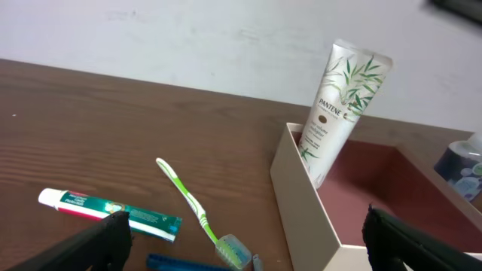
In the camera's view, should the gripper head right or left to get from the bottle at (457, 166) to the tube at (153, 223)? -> left
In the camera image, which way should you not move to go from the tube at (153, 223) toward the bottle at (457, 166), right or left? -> left
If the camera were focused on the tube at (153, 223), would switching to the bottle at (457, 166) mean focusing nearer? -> no
